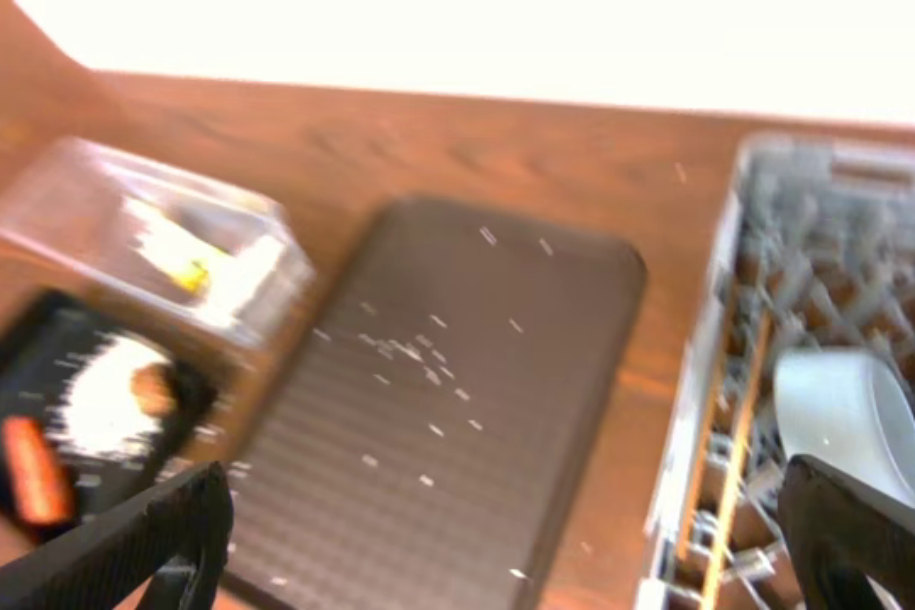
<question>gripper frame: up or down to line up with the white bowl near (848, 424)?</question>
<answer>down</answer>
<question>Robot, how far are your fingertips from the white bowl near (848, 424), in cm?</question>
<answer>29.9</answer>
